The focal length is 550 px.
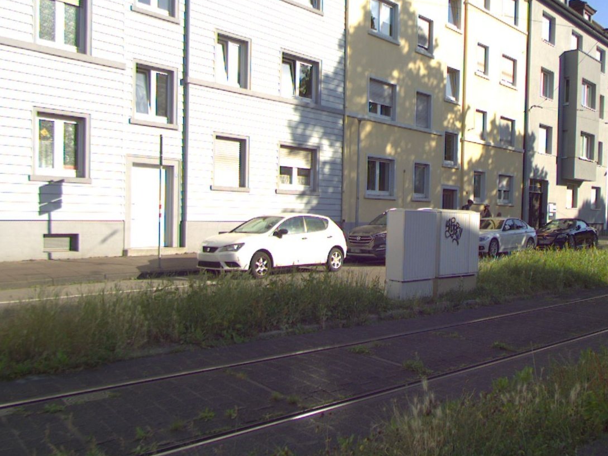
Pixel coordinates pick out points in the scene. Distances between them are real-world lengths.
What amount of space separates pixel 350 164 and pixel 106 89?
908cm

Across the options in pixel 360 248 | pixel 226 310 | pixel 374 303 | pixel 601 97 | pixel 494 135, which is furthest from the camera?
pixel 601 97

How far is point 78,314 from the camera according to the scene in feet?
18.9

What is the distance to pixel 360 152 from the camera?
2080 cm

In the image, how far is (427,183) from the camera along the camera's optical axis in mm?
23892

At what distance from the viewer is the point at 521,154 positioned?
29.3 m

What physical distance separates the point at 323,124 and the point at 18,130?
961 centimetres

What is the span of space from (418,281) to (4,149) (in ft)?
32.2

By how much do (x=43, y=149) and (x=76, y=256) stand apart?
8.45 feet

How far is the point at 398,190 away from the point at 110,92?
11922 millimetres

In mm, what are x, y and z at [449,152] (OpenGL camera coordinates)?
(7142, 3540, -26591)

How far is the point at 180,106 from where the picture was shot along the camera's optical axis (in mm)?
15918

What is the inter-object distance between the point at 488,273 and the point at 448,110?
15861mm

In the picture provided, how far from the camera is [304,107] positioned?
61.6 feet

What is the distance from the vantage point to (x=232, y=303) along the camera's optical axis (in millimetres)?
6774

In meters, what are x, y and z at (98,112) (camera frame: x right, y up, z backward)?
(-5.09, 2.78, -14.32)

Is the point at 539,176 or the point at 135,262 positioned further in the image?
the point at 539,176

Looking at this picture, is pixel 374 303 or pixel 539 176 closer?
pixel 374 303

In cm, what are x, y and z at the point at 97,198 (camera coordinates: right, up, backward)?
(-513, 70, -1437)

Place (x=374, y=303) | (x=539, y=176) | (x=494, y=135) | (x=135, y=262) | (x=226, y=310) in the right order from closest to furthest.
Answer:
(x=226, y=310) → (x=374, y=303) → (x=135, y=262) → (x=494, y=135) → (x=539, y=176)

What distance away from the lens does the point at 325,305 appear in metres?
7.32

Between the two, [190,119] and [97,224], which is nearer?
[97,224]

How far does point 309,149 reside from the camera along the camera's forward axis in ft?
63.3
